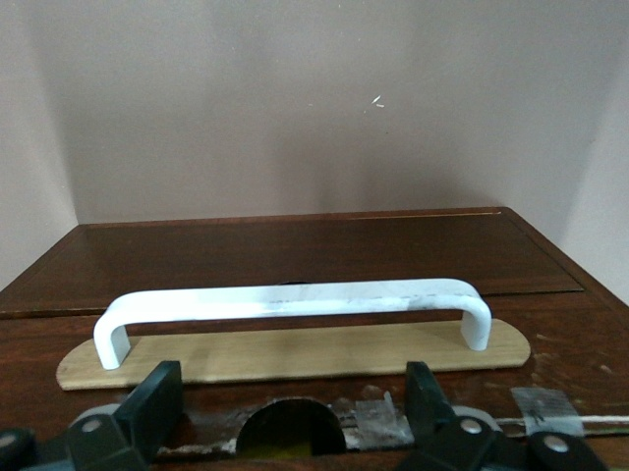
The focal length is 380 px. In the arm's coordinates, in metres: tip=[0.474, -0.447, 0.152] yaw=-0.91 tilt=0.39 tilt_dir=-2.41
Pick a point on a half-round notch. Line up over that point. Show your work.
Half-round notch: pixel (286, 437)
Spot straight below the gripper: (293, 383)
Offset right in the picture ≈ -0.002 m
Offset up in the picture ≈ 0.001 m
Picture right, in the arm's axes = (cos(yaw), sin(yaw)) = (cos(-0.91), sin(-0.91)) = (0.614, -0.790)
Picture up, in the arm's axes = (-sin(yaw), cos(yaw)) = (0.790, 0.614)
Move = offset right × picture right + offset up × picture up = -0.002 × (0.614, -0.790) + 0.001 × (0.790, 0.614) = (0.000, 0.002) m
Target = tip + move = (0.474, -0.447) + (0.000, 0.002) = (0.474, -0.445) m
Distance to move = √(0.000² + 0.002²) = 0.002 m
Already lined up (within 0.02 m)? 0.002 < 0.02, so yes
